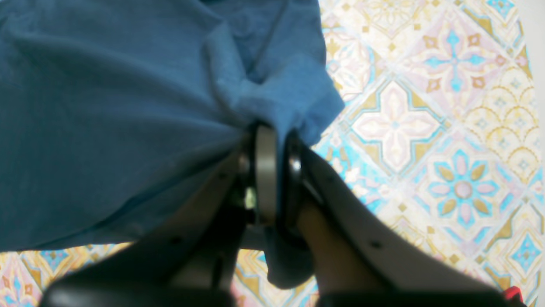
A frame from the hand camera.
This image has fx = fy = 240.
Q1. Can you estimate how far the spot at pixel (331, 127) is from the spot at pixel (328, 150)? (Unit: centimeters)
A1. 2.5 cm

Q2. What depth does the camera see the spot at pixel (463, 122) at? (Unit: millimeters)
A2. 246 mm

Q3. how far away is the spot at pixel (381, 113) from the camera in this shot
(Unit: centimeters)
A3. 25.2 cm

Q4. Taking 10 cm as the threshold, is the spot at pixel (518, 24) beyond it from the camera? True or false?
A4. true

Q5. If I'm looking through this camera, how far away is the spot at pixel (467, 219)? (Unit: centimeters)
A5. 23.8 cm

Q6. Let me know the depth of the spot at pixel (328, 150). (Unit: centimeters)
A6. 25.2 cm

